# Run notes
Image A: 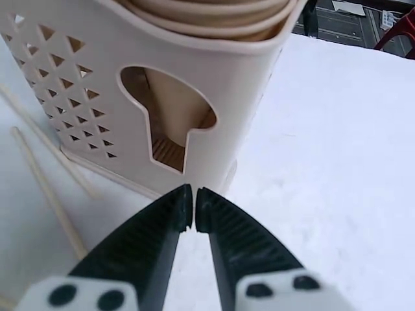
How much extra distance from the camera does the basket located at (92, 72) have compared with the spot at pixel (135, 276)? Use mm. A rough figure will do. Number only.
59

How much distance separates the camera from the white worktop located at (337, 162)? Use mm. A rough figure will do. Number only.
270

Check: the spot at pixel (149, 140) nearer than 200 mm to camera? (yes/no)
Yes.

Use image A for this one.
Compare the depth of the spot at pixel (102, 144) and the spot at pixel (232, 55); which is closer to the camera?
spot at pixel (232, 55)

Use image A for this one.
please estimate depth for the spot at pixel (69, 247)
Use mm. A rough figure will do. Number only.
202

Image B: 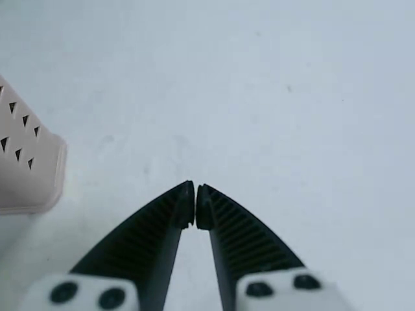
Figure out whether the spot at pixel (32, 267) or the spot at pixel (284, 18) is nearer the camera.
spot at pixel (32, 267)

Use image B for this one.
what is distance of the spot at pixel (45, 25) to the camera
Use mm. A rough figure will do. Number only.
330

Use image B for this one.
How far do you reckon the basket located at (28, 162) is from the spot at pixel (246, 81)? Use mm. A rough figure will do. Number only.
207

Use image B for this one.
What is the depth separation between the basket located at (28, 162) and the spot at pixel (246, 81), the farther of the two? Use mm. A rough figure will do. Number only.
99

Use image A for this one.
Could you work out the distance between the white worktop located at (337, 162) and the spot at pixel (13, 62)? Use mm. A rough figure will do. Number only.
335

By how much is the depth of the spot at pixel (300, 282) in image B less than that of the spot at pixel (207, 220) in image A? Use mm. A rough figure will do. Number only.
43

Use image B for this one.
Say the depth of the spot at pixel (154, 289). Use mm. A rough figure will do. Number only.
86

